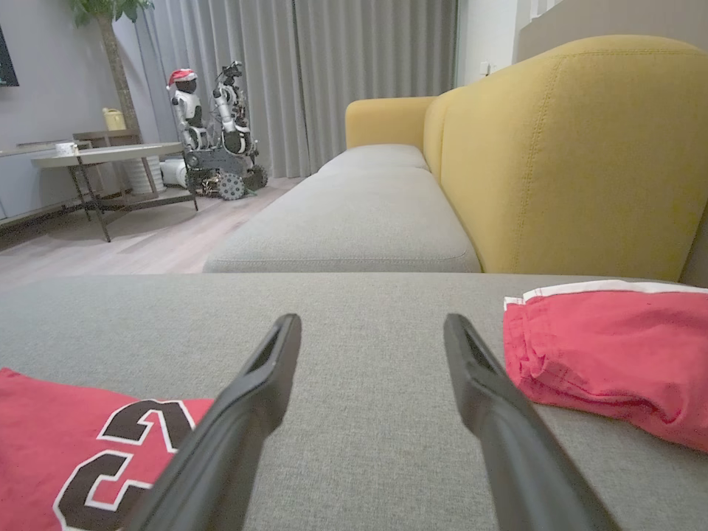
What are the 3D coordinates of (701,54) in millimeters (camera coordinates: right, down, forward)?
(482, -294, 485)

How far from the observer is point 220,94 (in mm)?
2764

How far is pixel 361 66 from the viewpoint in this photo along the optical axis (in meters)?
3.451

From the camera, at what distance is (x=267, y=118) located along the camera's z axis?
12.148 feet

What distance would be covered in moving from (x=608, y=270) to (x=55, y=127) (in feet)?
10.986

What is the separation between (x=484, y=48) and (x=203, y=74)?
2.698 meters

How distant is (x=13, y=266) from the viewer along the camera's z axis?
1.757 meters

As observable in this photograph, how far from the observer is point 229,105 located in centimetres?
282.9

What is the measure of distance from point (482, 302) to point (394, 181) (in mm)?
907

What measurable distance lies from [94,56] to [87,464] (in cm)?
371.1

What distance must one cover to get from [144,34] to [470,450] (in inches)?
178.88

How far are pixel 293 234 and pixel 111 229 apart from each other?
1993mm

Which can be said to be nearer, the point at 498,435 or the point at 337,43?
the point at 498,435

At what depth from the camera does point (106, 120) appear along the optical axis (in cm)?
282.8

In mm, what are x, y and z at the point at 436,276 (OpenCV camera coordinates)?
(112, 16, 486)

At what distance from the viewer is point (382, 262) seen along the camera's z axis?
67.6 centimetres

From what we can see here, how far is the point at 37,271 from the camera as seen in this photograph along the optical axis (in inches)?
66.13

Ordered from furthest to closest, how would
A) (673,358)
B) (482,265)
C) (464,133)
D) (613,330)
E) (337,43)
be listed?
(337,43) → (464,133) → (482,265) → (613,330) → (673,358)

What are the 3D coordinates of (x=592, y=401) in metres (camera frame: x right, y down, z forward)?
(0.164, 0.093, 0.234)

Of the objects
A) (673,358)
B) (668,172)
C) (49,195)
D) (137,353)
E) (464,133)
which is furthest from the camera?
(49,195)

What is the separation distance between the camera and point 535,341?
0.291m

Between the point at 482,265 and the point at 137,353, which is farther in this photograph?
the point at 482,265

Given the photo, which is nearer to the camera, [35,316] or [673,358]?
[673,358]
